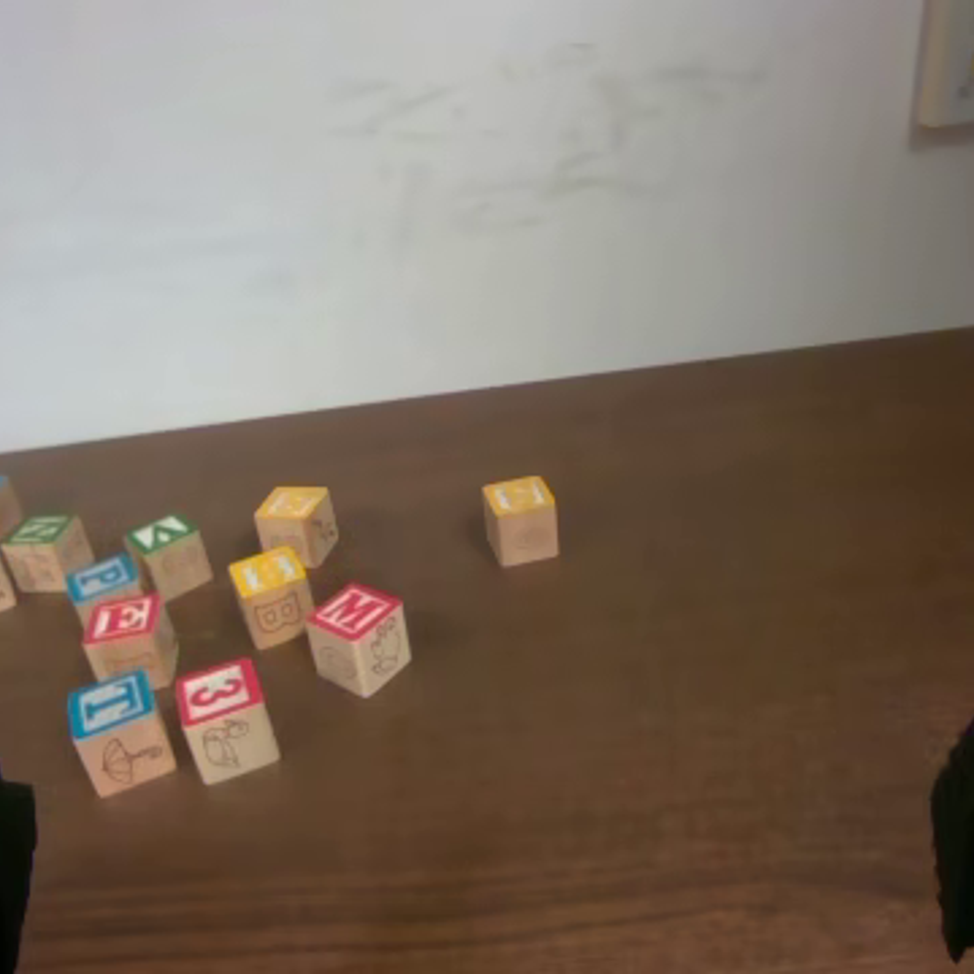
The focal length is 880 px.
Carrying the yellow-faced wooden cube located at <293, 518> to the block located at <117, 734> means a horizontal move to the left in the frame.
In this shot, the vertical image direction of the block located at <117, 734> with respect to the yellow-faced wooden cube located at <293, 518> is down.
